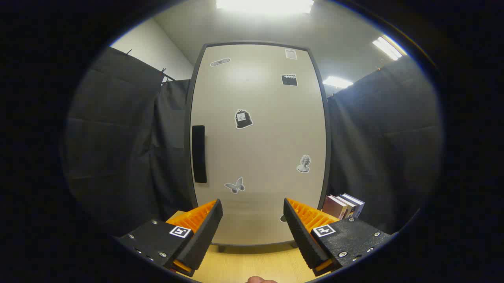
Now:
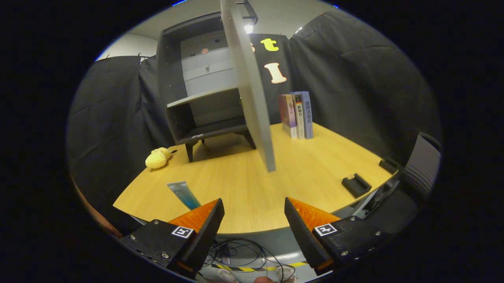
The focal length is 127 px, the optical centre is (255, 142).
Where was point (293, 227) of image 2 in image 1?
on the gripper
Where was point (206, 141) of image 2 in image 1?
hidden
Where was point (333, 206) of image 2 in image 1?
out of view
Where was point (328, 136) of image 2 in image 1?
hidden
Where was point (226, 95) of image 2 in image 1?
hidden
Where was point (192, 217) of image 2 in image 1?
on the gripper
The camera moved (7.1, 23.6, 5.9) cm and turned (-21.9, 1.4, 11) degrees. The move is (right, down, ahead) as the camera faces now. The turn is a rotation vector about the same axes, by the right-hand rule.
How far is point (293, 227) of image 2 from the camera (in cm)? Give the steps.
Same point in image 1: it moves with the camera, so can't triangulate
Estimated depth ≈ 8.8 cm
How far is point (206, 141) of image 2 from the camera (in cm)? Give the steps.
Same point in image 1: hidden, so can't triangulate
Estimated depth ≈ 85.6 cm
